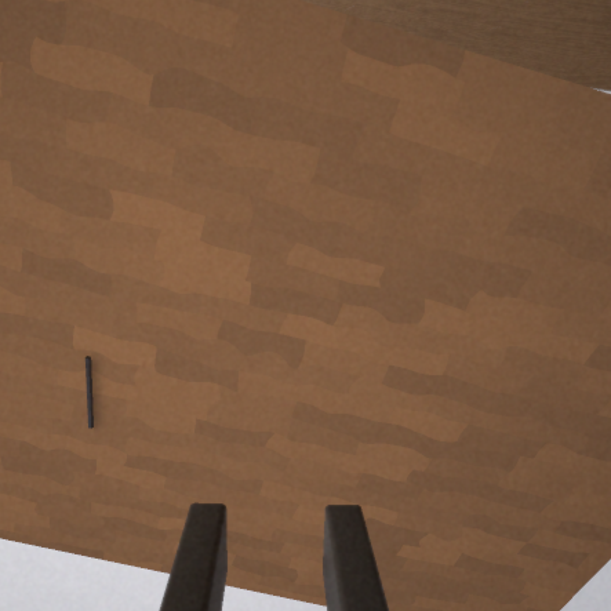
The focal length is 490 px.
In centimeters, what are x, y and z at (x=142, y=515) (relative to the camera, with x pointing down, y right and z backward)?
(12.8, -9.9, -28.8)

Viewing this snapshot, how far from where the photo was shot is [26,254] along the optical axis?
211 mm

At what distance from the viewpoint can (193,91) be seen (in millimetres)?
181

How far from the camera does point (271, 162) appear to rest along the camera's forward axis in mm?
192

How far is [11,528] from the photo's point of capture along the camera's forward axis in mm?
297

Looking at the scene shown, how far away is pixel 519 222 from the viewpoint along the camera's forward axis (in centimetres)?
20.3

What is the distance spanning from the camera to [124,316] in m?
0.224

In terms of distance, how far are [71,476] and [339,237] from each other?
0.208 metres

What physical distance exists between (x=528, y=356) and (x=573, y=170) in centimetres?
8.4

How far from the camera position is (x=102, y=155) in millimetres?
191

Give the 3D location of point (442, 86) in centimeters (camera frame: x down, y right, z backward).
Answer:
(-7.7, 4.8, -18.0)

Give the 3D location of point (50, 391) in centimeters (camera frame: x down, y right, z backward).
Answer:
(4.4, -13.2, -24.5)

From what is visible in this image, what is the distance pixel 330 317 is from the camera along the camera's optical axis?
0.224m

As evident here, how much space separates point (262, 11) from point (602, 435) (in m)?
0.246

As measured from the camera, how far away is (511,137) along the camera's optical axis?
18.8 centimetres
